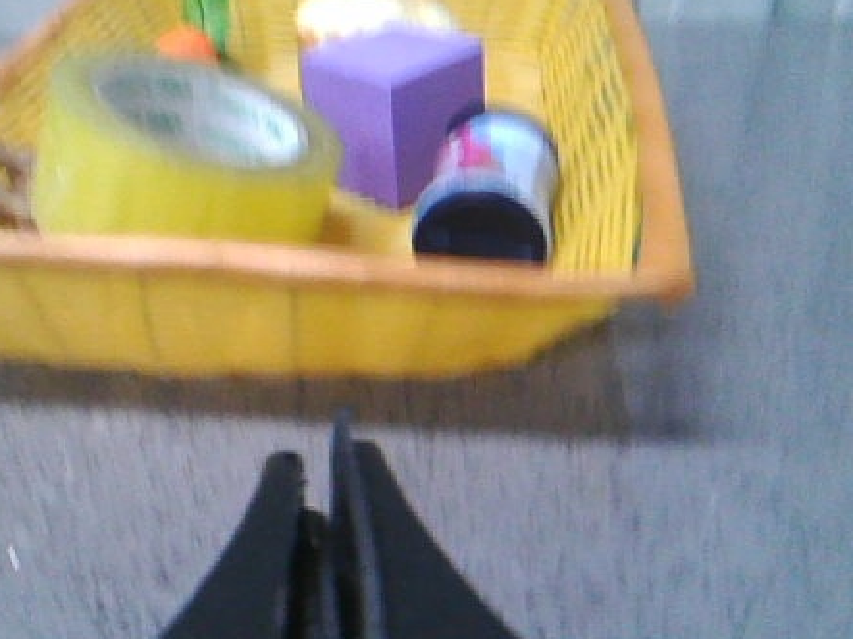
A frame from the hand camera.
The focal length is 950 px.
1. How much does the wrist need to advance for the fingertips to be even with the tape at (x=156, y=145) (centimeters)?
About 20.9 centimeters
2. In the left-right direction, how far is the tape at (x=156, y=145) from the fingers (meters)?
0.054 meters to the left
